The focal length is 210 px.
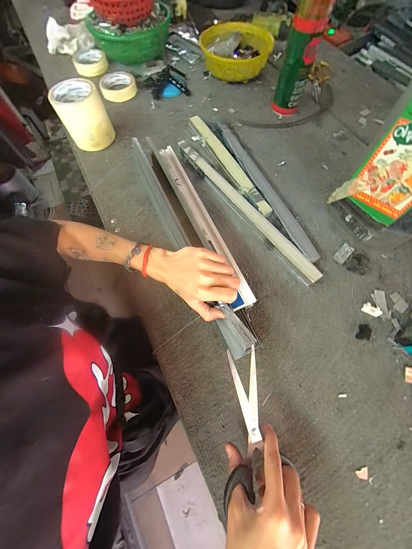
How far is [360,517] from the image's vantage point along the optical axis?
0.787 ft

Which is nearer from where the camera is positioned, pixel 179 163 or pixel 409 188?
pixel 409 188

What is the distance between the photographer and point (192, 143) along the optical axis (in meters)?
0.504

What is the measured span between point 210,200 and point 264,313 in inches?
9.88

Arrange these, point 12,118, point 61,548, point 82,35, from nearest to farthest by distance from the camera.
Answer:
point 61,548
point 82,35
point 12,118

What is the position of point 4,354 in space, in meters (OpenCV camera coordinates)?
(-0.168, 0.067, 0.173)

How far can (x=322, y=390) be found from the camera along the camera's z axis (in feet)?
0.965

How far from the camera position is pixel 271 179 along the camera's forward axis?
454 millimetres

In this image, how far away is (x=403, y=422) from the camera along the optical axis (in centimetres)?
27.5

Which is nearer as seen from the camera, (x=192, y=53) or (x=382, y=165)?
(x=382, y=165)

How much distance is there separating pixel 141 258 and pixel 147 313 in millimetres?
95

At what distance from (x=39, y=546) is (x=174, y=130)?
667 millimetres

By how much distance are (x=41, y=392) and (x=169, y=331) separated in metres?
0.172

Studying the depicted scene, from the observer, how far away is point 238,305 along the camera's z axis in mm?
312

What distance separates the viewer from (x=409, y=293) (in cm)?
34.4

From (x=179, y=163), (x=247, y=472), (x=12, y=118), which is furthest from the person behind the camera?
(x=12, y=118)

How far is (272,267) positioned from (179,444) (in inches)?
49.35

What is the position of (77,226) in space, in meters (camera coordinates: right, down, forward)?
(-0.205, -0.076, 0.334)

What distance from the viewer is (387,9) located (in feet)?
3.740

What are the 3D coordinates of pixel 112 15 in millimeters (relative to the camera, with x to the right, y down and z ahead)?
(-233, -641, 523)

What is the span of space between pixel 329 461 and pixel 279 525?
0.132 m

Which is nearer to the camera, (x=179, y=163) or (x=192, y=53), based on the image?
(x=179, y=163)

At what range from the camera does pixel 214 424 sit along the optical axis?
0.279m
